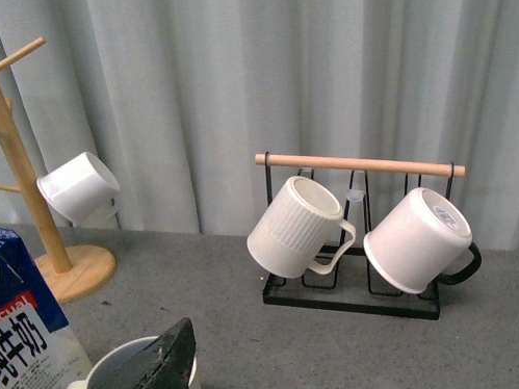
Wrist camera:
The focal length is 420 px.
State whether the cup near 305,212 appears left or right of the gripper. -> Left.
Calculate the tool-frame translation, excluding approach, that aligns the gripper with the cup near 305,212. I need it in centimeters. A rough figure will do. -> 3 centimeters left and 13 centimeters down.
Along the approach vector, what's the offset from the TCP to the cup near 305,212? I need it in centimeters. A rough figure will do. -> Around 32 centimeters.
